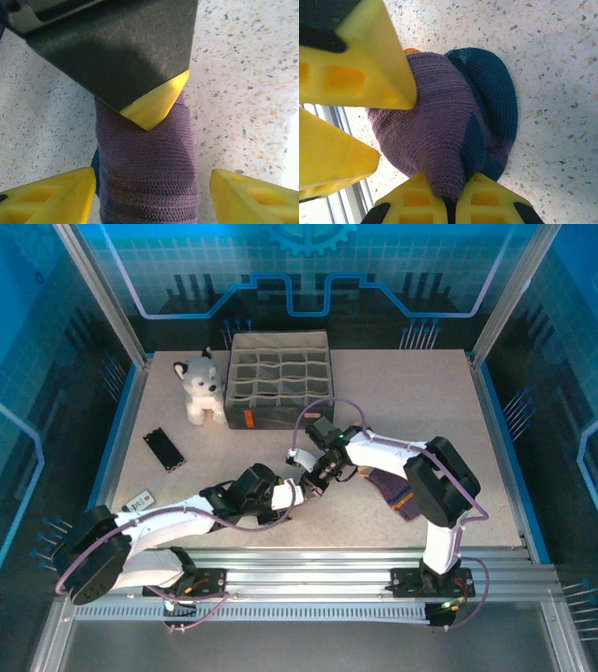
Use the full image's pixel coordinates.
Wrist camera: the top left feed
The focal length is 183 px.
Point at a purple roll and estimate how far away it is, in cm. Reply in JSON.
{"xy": [145, 173], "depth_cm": 8.9}
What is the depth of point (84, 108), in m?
0.175
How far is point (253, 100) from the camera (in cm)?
13.3
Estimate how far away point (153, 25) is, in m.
0.060
